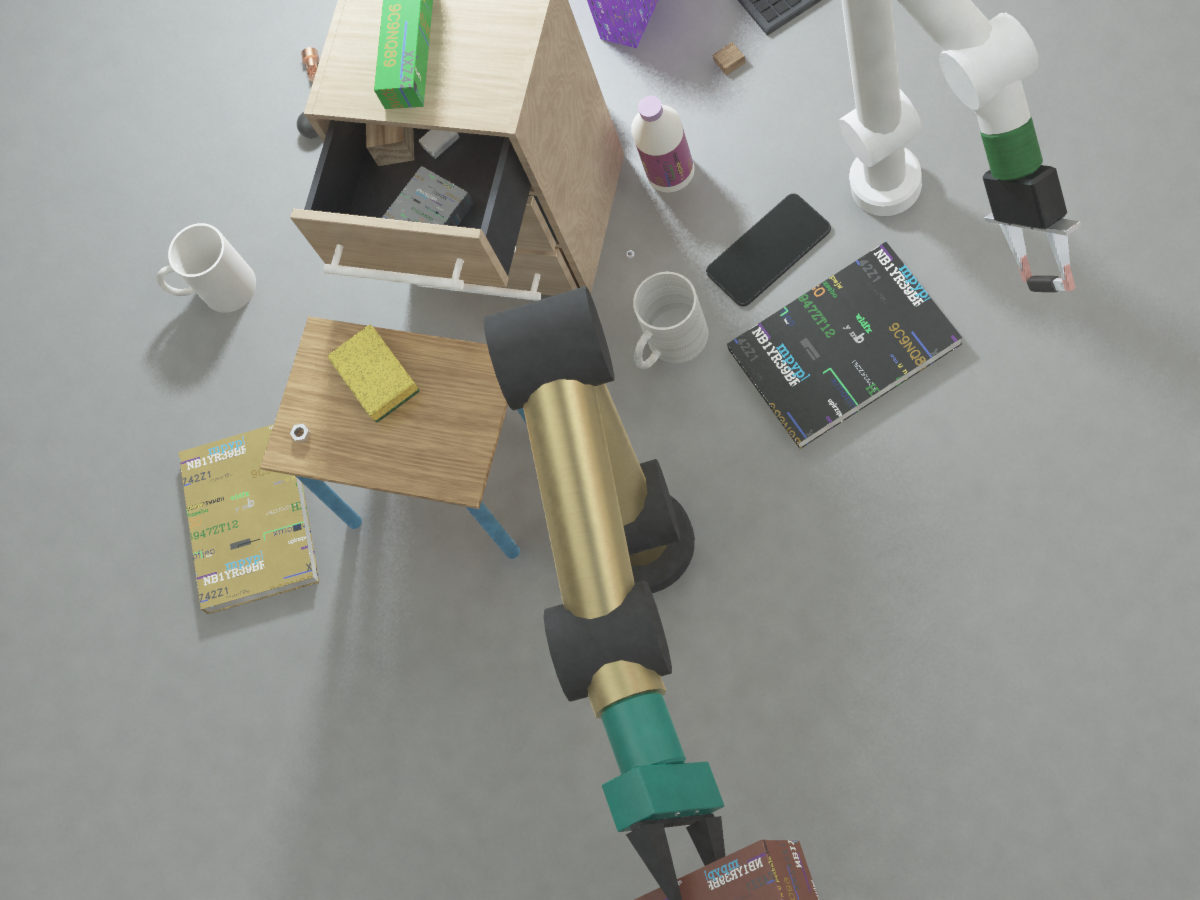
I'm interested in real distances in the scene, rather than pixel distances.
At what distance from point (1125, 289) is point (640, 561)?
691mm

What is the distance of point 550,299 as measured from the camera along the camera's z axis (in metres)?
1.786

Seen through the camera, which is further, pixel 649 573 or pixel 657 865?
pixel 649 573

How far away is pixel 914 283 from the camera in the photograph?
2.228 m

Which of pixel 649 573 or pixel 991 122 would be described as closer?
pixel 991 122

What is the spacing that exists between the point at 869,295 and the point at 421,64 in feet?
2.106

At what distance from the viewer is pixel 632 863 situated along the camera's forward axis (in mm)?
2067

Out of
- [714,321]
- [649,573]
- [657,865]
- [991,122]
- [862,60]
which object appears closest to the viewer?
[657,865]

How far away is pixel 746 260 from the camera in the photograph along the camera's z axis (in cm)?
229.9

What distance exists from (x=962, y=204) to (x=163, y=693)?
1200 millimetres

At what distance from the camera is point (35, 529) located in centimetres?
237.6

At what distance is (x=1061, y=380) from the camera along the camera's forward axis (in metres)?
2.169

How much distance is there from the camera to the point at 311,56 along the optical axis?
8.307 feet

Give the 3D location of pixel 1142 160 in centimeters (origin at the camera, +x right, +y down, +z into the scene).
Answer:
(68.9, -36.8, 224.9)

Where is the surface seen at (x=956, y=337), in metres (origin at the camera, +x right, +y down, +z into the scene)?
(0.442, -0.139, 2.192)

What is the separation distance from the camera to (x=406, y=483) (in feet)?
6.615

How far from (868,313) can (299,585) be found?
2.633ft
